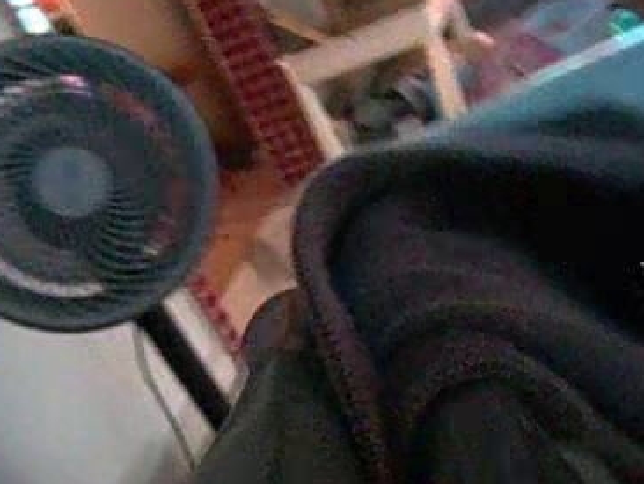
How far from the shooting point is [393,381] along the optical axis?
0.069m

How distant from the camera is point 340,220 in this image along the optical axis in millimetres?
87

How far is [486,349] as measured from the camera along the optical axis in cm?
6.9

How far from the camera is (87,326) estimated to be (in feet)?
2.122

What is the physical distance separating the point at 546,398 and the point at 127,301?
62.7cm

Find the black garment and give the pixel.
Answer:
(578,293)

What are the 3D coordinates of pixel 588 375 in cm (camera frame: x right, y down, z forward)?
(2.9, 1.5, 7.8)

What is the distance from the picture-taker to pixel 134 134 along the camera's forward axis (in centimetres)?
65.5

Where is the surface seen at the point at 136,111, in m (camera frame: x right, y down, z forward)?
(-0.167, -0.115, 0.649)

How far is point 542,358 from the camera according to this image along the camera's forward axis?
0.076 meters

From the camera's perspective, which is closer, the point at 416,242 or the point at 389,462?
the point at 389,462

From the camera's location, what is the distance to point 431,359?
69mm

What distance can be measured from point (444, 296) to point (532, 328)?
0.033 feet

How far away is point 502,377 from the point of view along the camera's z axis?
0.220 feet

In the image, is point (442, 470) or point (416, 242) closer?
point (442, 470)

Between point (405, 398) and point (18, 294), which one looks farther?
point (18, 294)

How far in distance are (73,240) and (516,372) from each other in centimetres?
63.0

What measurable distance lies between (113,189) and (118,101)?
7.9 cm
